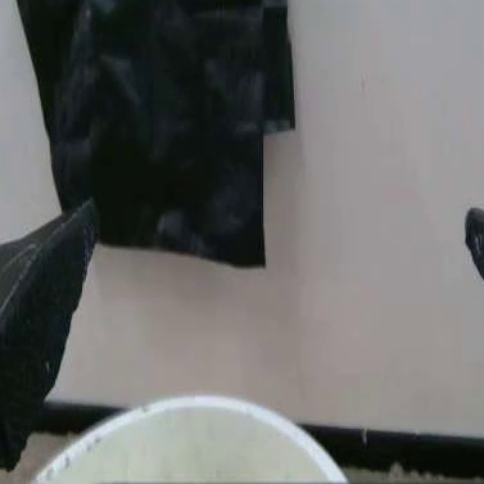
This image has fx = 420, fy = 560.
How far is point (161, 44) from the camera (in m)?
0.500
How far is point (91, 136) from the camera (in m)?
0.542
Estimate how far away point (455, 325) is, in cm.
56.4
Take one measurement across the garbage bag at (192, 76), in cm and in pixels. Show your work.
Real span ≈ 33.1 cm
Edge pixels: (39, 85), (290, 71)
Span in the image = √((290 - 39)² + (85 - 71)²) = 251 px
